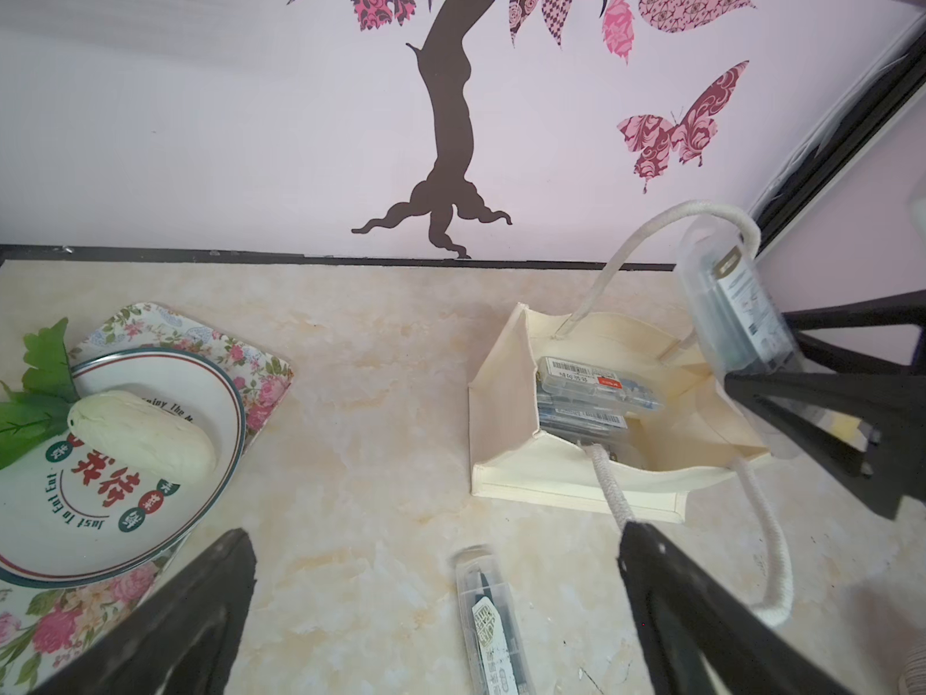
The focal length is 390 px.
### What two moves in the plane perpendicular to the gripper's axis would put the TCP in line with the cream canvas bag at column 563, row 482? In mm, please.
Right: 127 millimetres, down: 200 millimetres.

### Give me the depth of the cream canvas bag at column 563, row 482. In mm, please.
~374 millimetres.

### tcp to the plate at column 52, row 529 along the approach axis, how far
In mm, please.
~145 millimetres.

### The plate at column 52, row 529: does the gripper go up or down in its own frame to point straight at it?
Down.

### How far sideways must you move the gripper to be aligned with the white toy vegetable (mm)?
Left: 236 millimetres.

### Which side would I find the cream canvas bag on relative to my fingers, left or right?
Right.

